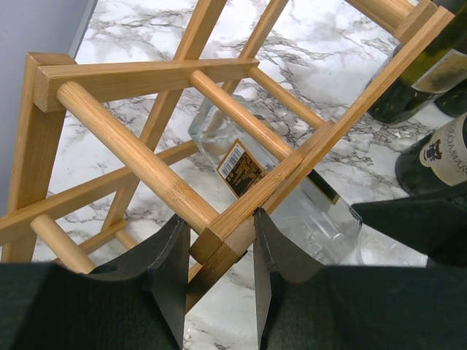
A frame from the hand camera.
<question>Which way, and how far, should the hand shift sideways to be centered on the wine bottle @ <451, 103>? Measure in cm. No need to be exact. Write numbers in words.</question>
<answer>Right twenty-nine centimetres.</answer>
<question>Along the direction of approach, how far does the wine bottle @ <451, 103> lie ahead of the tips? Measure in cm. No need to be exact. Write numbers in words.</question>
<answer>Twenty-four centimetres.</answer>
